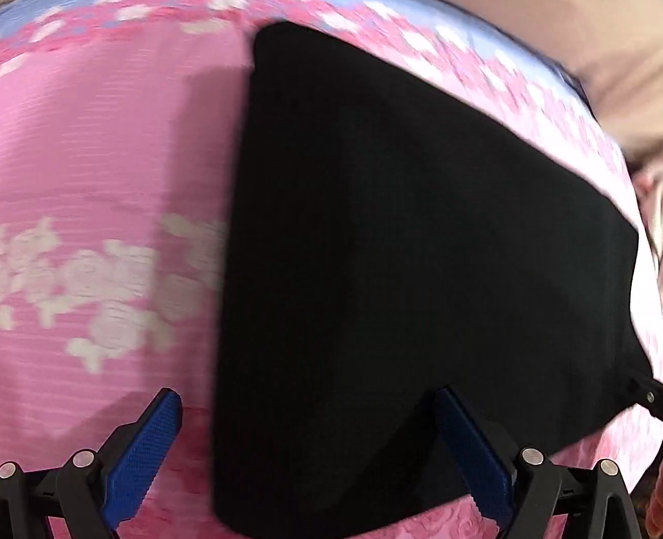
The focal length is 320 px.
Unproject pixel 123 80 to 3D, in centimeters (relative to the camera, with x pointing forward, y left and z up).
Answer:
(15.0, 13.4, 13.3)

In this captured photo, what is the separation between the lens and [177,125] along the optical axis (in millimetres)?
150

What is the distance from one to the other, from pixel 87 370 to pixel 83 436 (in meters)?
0.030

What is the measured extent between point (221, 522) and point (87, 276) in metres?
0.126

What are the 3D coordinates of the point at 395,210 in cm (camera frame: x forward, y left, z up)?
(16.8, -3.5, 3.2)

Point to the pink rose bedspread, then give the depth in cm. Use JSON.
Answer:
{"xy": [50, 190], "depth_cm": 11.6}

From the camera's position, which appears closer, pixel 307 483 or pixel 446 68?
pixel 307 483

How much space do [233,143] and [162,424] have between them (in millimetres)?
141

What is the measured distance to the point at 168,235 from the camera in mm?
131

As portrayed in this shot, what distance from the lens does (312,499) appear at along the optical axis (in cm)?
11.2

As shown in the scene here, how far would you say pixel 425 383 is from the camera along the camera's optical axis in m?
0.145

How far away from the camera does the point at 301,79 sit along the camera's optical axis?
163mm

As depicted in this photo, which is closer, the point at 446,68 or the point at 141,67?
the point at 141,67

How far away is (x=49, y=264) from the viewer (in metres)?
0.107

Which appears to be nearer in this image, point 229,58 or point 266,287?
point 266,287

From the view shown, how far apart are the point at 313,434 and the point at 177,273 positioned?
0.092 metres

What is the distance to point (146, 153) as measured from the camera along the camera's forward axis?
0.140 m

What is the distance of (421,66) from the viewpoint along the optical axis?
0.247 m
